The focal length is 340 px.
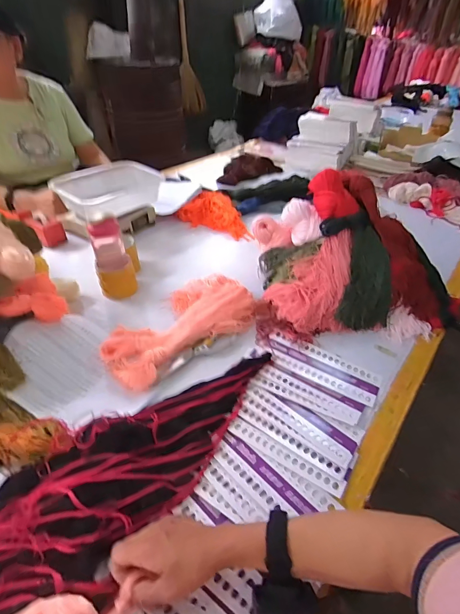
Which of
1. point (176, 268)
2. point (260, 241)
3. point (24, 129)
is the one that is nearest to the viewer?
point (260, 241)

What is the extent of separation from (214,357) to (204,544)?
13.93 inches

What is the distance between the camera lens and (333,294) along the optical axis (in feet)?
2.39

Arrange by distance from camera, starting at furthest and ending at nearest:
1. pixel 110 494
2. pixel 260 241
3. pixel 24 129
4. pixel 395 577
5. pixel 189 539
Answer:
pixel 24 129
pixel 260 241
pixel 110 494
pixel 189 539
pixel 395 577

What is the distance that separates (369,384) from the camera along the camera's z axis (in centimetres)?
64.8

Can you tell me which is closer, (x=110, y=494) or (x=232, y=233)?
(x=110, y=494)

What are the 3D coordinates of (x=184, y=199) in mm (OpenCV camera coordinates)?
(-145, -349, 1149)

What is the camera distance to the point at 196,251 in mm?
1062

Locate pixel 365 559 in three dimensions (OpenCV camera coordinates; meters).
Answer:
(0.142, 0.264, 0.345)

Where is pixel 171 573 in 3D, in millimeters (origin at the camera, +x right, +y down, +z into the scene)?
(-62, 288, 370)

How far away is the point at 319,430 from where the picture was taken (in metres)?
0.57

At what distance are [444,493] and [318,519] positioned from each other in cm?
106.4

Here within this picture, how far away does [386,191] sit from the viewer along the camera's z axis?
1412 millimetres

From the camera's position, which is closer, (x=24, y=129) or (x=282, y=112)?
(x=24, y=129)

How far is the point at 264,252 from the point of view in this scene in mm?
871

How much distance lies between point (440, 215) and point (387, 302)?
745mm

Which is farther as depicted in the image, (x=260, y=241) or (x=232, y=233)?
(x=232, y=233)

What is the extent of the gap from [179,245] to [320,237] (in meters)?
0.48

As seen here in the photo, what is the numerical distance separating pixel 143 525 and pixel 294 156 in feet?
5.49

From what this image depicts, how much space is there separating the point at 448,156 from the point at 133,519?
6.398 ft

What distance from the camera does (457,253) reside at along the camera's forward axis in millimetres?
1129

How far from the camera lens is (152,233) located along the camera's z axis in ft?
3.64

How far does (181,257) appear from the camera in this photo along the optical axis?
40.93 inches
